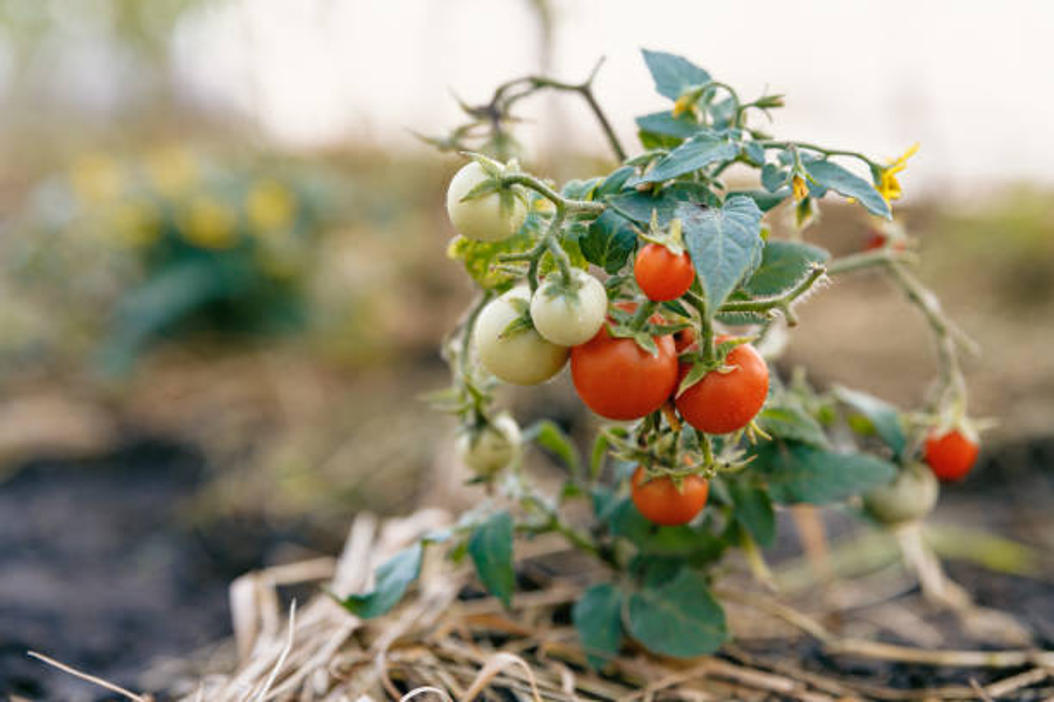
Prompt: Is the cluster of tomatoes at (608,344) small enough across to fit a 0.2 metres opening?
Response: yes

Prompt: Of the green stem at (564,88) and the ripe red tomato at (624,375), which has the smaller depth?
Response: ripe red tomato

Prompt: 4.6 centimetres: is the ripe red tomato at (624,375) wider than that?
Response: no

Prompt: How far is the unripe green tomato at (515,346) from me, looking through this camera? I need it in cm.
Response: 29.1

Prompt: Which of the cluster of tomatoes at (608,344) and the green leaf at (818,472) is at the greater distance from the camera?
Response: green leaf

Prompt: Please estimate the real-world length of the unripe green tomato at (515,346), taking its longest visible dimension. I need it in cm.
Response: 2.7

